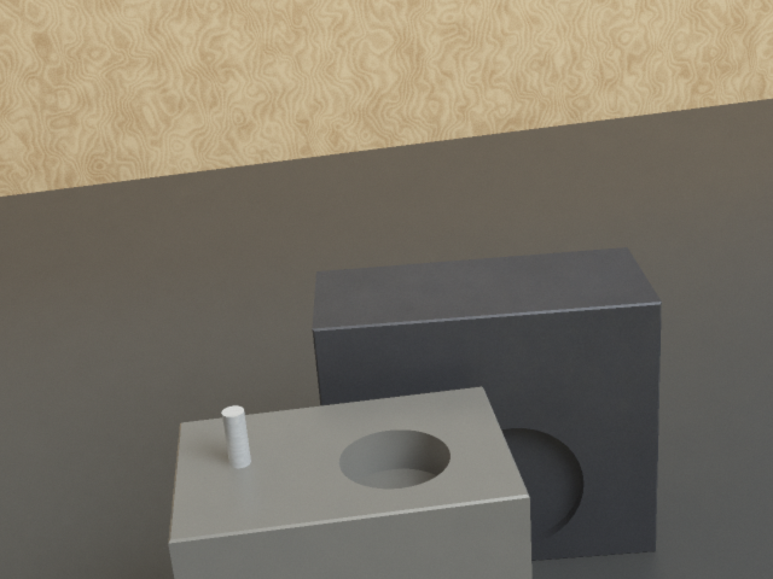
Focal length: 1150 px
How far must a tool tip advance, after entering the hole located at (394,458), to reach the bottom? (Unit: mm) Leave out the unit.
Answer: 11
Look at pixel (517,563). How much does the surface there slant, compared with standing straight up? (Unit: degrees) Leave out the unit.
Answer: 0
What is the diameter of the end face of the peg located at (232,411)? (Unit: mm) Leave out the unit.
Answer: 5
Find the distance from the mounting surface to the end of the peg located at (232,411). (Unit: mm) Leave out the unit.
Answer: 13
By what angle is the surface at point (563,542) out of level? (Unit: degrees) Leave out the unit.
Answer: 90
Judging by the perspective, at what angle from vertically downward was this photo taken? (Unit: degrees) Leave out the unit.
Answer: 67
